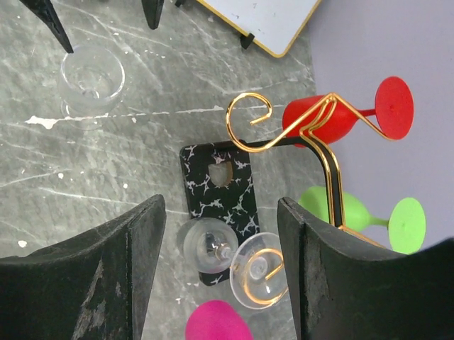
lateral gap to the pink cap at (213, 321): left by 2.1 centimeters
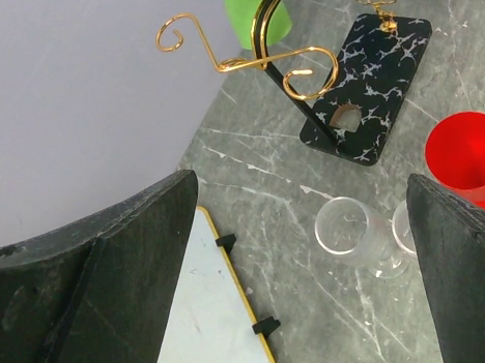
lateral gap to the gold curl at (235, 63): left by 7.8 centimeters
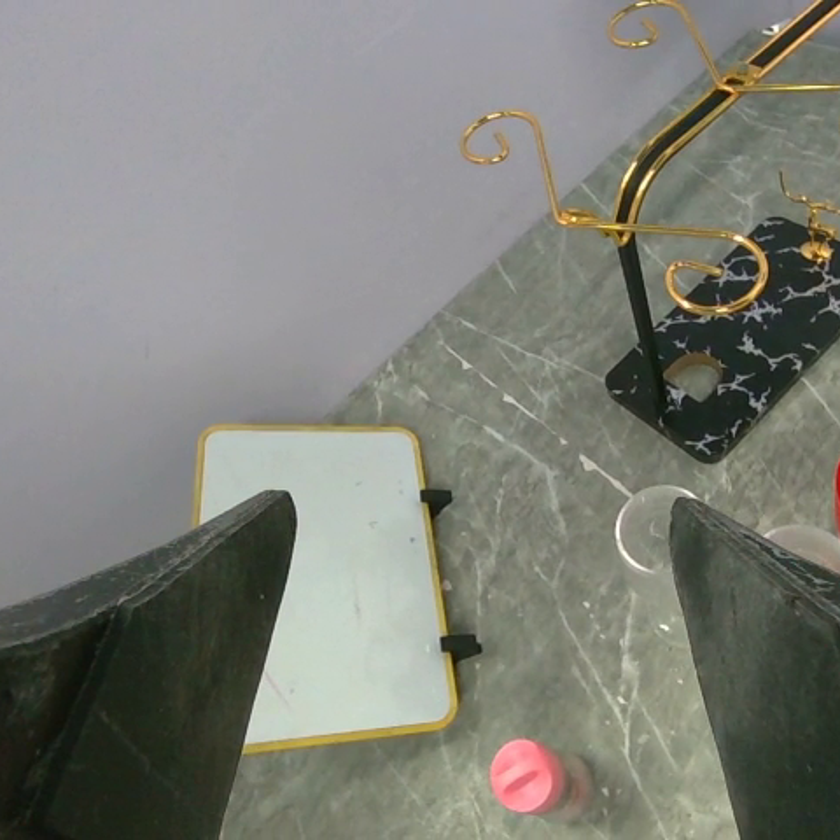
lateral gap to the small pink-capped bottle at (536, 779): right by 2.9 centimeters
